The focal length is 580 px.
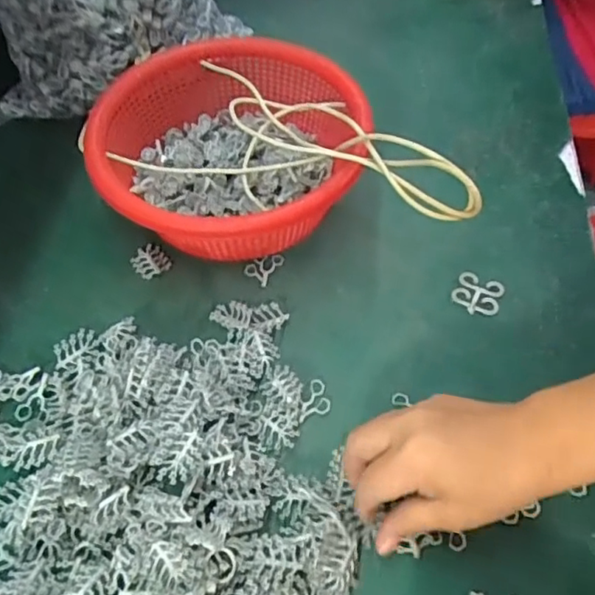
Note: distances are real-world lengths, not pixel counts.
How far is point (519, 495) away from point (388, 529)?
81mm

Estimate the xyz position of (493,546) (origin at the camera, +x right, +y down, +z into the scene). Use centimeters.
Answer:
(12.3, 15.7, 36.3)

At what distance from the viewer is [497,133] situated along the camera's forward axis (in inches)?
21.98

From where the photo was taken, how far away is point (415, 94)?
579 millimetres

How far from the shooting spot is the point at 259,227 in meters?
0.41

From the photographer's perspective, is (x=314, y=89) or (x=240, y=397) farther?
(x=314, y=89)

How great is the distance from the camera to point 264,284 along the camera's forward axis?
0.49 m

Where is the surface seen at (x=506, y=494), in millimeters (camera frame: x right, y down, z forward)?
(112, 105, 309)

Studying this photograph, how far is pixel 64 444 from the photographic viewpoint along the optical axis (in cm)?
39.7

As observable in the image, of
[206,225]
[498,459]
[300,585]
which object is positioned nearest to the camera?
[498,459]

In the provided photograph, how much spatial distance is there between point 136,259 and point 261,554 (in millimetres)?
271

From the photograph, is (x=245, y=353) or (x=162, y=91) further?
(x=162, y=91)

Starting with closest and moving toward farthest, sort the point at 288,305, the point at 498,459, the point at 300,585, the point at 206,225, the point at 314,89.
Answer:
1. the point at 498,459
2. the point at 300,585
3. the point at 206,225
4. the point at 288,305
5. the point at 314,89

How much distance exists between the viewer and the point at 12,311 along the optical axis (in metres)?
0.47

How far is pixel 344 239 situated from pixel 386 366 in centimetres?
12.3

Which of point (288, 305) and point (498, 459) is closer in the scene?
point (498, 459)

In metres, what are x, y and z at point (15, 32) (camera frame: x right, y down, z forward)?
(-0.271, -0.254, 0.555)

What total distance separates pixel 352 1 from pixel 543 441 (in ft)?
1.87

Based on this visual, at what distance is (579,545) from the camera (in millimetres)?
361

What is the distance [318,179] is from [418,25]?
265 millimetres

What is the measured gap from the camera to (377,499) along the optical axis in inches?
13.23

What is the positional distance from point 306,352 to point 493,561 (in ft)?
0.62

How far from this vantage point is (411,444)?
1.037ft
